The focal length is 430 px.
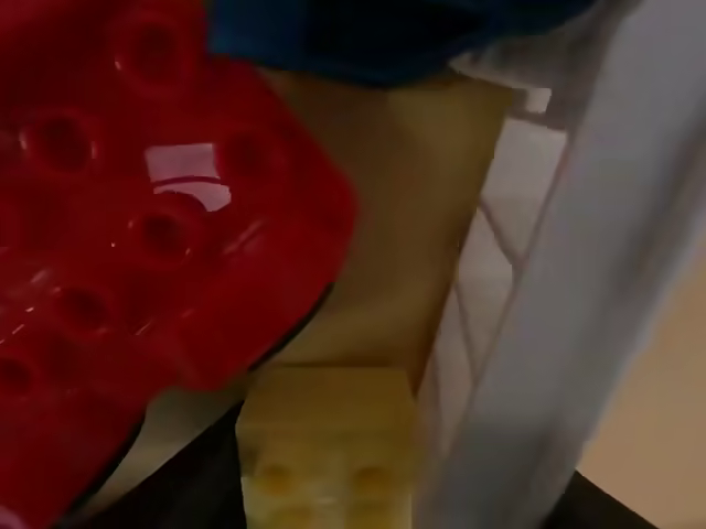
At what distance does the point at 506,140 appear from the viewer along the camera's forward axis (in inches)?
3.02

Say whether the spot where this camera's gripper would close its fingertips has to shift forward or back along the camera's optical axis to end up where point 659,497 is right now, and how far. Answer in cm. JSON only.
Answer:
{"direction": "forward", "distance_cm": 2.4}

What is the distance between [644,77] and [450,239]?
0.156 feet

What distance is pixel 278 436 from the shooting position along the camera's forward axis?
70mm

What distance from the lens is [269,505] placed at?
0.074 metres

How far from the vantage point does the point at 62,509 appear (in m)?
0.070

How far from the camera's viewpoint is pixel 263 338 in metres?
0.062

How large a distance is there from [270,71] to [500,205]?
0.045m

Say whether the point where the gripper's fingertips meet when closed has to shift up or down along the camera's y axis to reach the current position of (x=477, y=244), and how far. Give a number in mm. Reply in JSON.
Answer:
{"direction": "up", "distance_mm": 39}

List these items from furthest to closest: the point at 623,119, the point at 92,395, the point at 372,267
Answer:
1. the point at 372,267
2. the point at 92,395
3. the point at 623,119

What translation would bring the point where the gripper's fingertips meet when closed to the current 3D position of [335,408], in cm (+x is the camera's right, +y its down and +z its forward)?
(-0.5, -1.0, -2.1)

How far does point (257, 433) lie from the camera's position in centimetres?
7.0

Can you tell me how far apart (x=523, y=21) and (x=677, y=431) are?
0.379 ft

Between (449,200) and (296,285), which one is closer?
(296,285)

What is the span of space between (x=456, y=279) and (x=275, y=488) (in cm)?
5.1

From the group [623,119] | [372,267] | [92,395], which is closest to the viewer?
[623,119]

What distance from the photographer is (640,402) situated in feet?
0.354

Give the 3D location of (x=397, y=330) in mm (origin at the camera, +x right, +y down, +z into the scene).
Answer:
(7, 13, 92)

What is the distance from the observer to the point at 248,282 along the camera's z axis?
6.1cm

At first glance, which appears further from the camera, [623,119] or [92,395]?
[92,395]

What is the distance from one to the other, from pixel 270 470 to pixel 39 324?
0.041 m

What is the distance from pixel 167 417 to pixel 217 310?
0.157ft

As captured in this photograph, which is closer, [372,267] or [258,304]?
[258,304]

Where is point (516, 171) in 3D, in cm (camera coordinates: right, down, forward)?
(2.5, -1.6, 7.0)

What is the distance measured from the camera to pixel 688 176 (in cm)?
4.4

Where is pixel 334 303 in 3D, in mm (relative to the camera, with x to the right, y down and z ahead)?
(-6, 7, 89)

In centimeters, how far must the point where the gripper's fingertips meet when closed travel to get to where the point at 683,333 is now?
8.0
